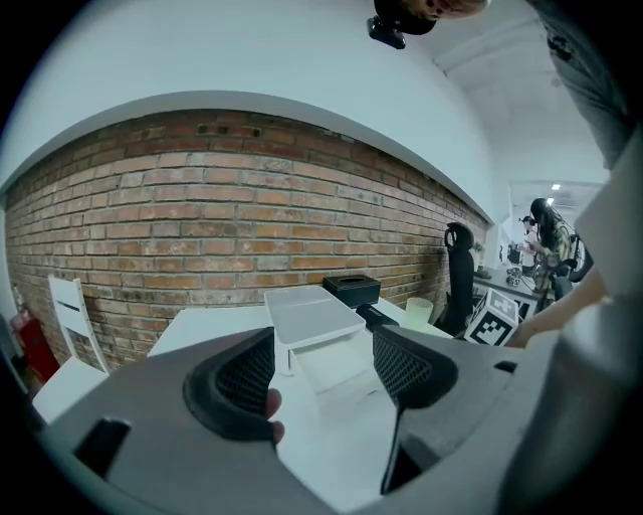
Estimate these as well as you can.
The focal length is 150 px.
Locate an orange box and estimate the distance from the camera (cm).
This photo doesn't show any orange box.
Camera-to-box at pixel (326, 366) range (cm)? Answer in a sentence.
Seen from the camera, the box at pixel (326, 366) lies at a depth of 27.5 cm.
